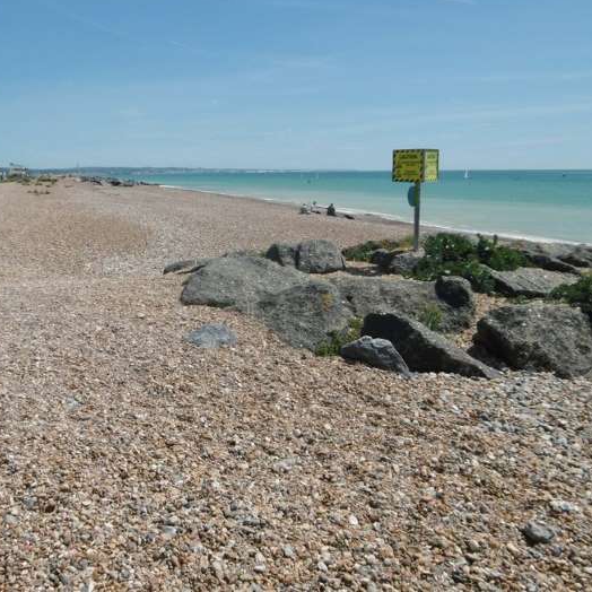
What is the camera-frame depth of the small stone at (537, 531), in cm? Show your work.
Opposite edges: (521, 533), (554, 533)
Actual size across the view ~ 19.0 cm
Size in the image = 554 - 521 = 33 px
Focal length ~ 550 px
Depth = focal length * actual size / size in the image = 550 * 19.0 / 33 = 316.7 cm
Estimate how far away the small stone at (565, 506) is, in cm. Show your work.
Opposite edges: (549, 506), (579, 508)
Actual size across the view ~ 18.8 cm
Size in the image = sqrt((579 - 549)**2 + (508 - 506)**2) = 30 px
Depth = focal length * actual size / size in the image = 550 * 18.8 / 30 = 344.7 cm
